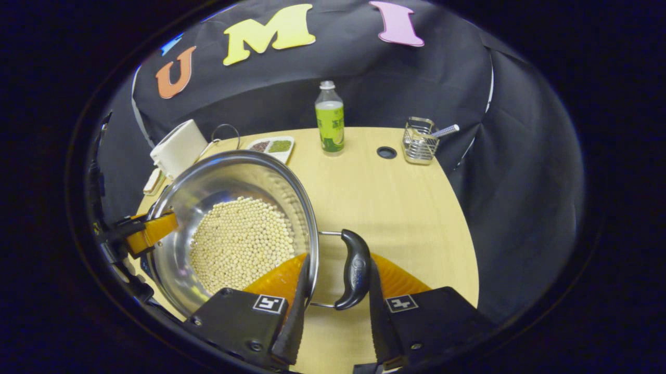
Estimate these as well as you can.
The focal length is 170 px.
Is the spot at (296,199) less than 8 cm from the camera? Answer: No.
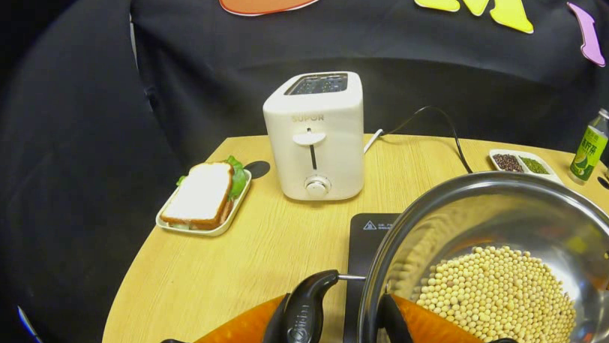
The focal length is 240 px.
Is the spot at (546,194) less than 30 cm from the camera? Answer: Yes.
